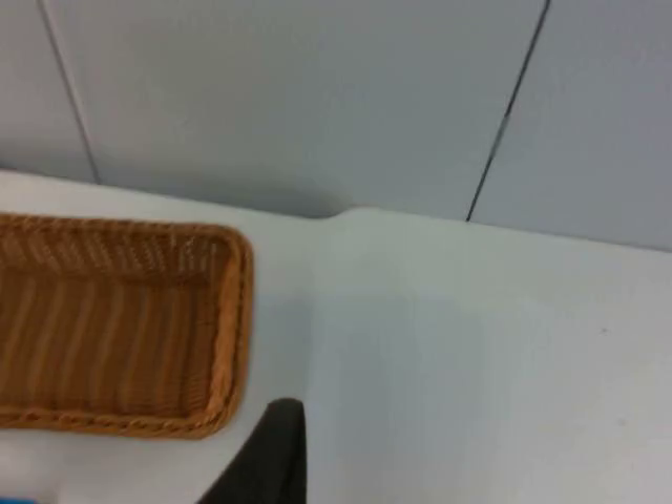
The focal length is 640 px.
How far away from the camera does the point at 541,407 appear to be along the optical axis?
549 millimetres

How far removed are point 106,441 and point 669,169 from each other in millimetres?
529

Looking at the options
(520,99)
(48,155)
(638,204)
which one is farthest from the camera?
(48,155)

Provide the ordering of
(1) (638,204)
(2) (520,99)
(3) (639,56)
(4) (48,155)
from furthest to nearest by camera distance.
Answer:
(4) (48,155) > (1) (638,204) > (2) (520,99) > (3) (639,56)

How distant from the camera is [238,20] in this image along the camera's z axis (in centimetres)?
51.9

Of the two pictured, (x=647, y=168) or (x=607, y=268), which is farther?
(x=607, y=268)

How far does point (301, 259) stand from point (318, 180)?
0.288ft

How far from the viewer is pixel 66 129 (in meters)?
0.655

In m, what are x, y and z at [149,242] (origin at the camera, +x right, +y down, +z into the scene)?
(-0.161, -0.025, 0.560)

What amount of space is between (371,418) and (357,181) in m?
0.243

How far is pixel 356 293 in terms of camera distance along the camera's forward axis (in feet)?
2.001

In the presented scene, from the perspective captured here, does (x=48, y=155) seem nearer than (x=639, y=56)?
No

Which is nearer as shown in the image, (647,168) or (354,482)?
(354,482)

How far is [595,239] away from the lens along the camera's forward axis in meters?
0.666

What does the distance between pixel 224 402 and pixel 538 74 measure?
353 millimetres

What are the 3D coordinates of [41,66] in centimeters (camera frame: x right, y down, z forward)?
(-26.9, -18.7, 59.2)

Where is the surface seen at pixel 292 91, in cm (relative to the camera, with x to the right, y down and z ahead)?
(-3.8, -15.8, 56.9)

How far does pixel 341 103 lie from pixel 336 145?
0.052 meters

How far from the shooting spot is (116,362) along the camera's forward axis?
1.742 feet

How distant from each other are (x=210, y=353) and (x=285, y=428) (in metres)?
0.456

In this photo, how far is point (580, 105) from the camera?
530 mm

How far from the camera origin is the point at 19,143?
684mm

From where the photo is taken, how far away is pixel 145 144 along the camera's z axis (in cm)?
65.4
